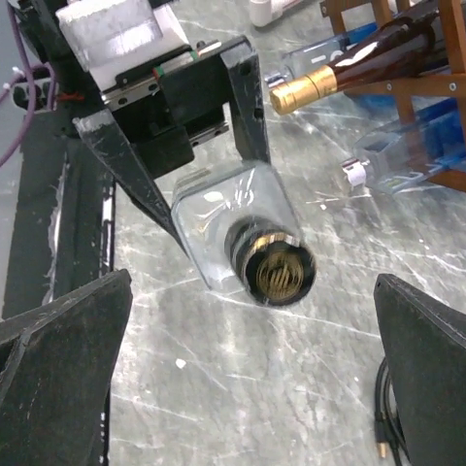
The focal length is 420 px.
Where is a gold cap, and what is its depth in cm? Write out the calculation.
Position in the image: (309, 87)
Edge pixels: (272, 104), (335, 76)
Size in the image = sqrt((335 - 272)^2 + (104 - 76)^2) = 69 px
Real size ≈ 6.8 cm
Distance from the camera = focal length * real size / size in the image = 420 * 6.8 / 69 = 41.4 cm
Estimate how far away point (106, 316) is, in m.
0.127
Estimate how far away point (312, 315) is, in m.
0.460
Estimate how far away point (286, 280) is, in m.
0.159
